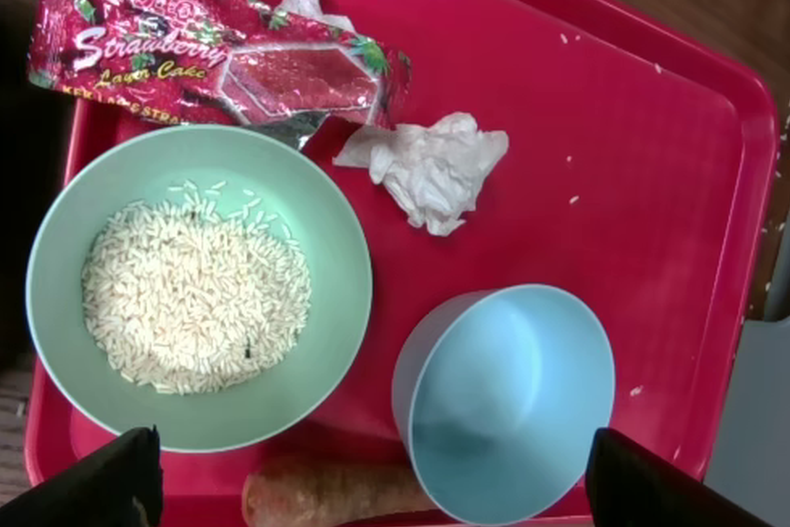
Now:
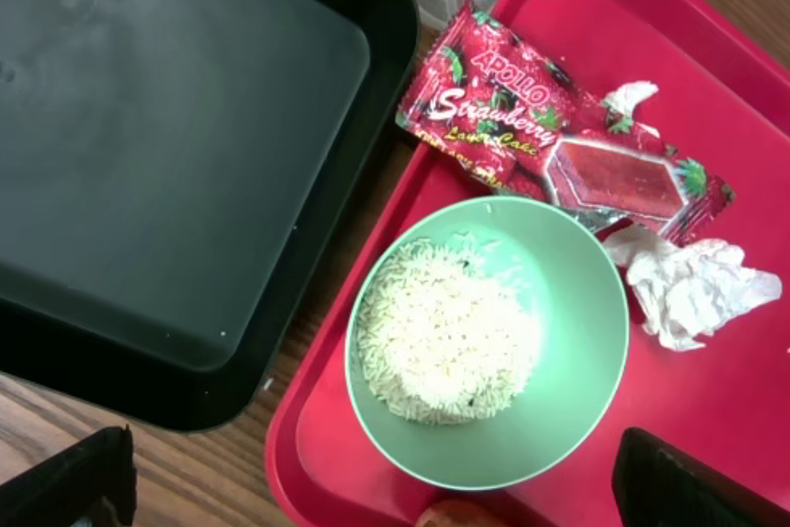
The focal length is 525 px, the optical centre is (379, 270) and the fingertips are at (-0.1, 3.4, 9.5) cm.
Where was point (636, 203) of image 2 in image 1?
[331, 98]
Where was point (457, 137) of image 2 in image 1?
[111, 82]
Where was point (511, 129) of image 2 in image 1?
[171, 56]
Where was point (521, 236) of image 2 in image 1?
[236, 167]
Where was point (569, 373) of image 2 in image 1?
[335, 294]
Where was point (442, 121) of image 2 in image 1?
[89, 68]
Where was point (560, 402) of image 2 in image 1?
[333, 326]
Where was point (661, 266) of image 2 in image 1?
[404, 156]
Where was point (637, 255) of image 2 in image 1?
[372, 152]
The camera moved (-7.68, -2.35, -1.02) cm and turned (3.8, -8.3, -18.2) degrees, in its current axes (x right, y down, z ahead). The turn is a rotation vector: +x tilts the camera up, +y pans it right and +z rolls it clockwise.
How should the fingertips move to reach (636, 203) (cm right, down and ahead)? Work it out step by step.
Same point in image 1: (331, 98)
Lens distortion: small
Corrected for the turn = (331, 98) rotated by (-3.8, 8.3, 18.2) degrees = (456, 140)
Shift in x = 456 - 636 = -180 px
Pixels from centre = 456 - 379 = 77 px
Depth = (focal length * move right - pixels from centre * move ahead) / shift = (525 * (-7.68) - 77 * (-1.02)) / (-180) = (-4032 - (-78.54)) / (-180) = -3953.46 / (-180) = 22.0 cm
Right of the camera = (x - centre x) * depth / focal length = (636 - 379) * 22.0 / 525 = 10.8 cm
Down from the camera = (y - centre y) * depth / focal length = (203 - 270) * 22.0 / 525 = -2.8 cm
From the fingertips = (right, down, depth) - fingertips = (10.8, -2.8, 22.0) - (-0.1, 3.4, 9.5) = (10.9, -6.2, 12.5) cm
Between the fingers? no
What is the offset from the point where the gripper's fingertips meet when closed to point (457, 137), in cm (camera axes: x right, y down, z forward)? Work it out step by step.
Same point in image 1: (111, 82)
Lens distortion: small
Corrected for the turn = (111, 82) rotated by (-3.8, 8.3, 18.2) degrees = (265, 72)
Shift in x = 265 - 457 = -192 px
Pixels from centre = 265 - 379 = -114 px
Depth = (focal length * move right - pixels from centre * move ahead) / shift = (525 * (-7.68) - (-114) * (-1.02)) / (-192) = (-4032 - 116.28) / (-192) = -4148.28 / (-192) = 21.6 cm
Right of the camera = (x - centre x) * depth / focal length = (457 - 379) * 21.6 / 525 = 3.2 cm
Down from the camera = (y - centre y) * depth / focal length = (137 - 270) * 21.6 / 525 = -5.5 cm
From the fingertips = (right, down, depth) - fingertips = (3.2, -5.5, 21.6) - (-0.1, 3.4, 9.5) = (3.3, -8.9, 12.1) cm
Between the fingers? no
